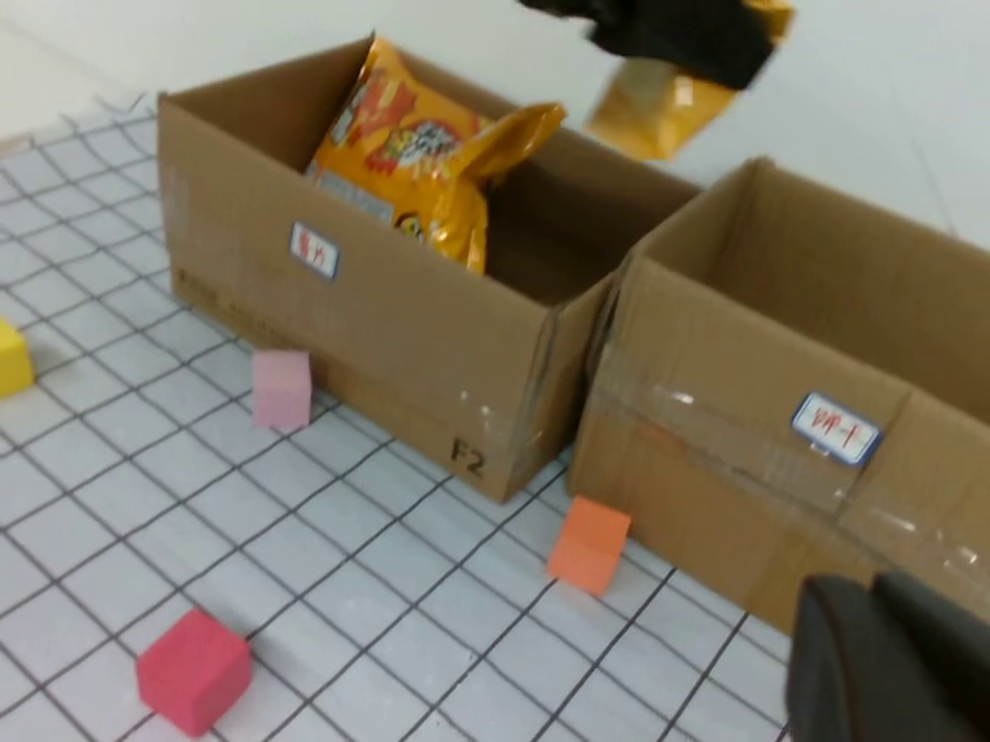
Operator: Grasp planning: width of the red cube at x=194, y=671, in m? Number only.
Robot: 0.048
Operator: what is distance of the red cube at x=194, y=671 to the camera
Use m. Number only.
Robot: 0.426
